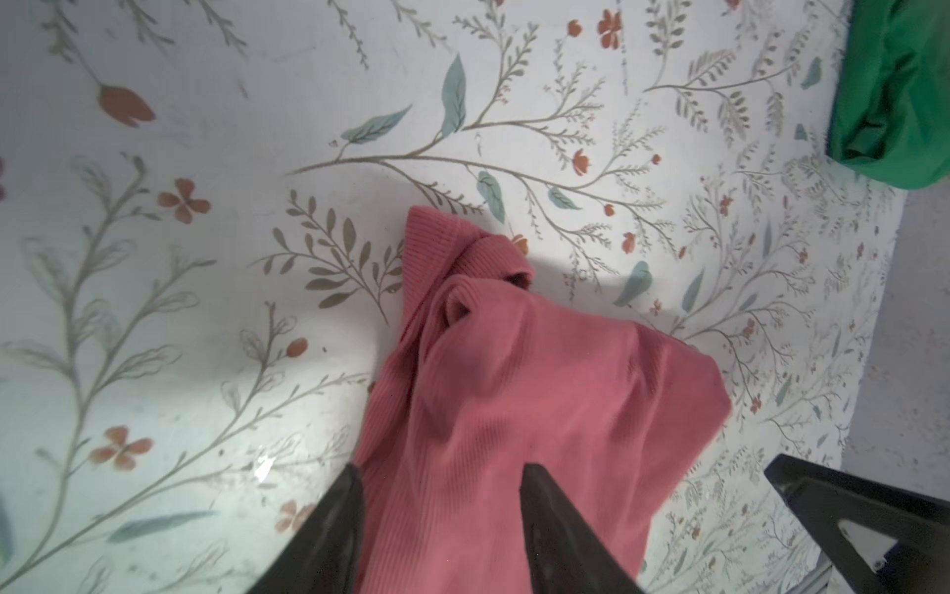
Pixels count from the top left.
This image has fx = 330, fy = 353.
### How far forward of the tool tip is the ribbed pink cloth at (512, 380), along the tool axis?
1. 4 centimetres 2. 6 centimetres 3. 1 centimetre 4. 2 centimetres
1

### need to line the fingers up with the ribbed pink cloth at (512, 380), which way, left or right?
1. left 2. right
2

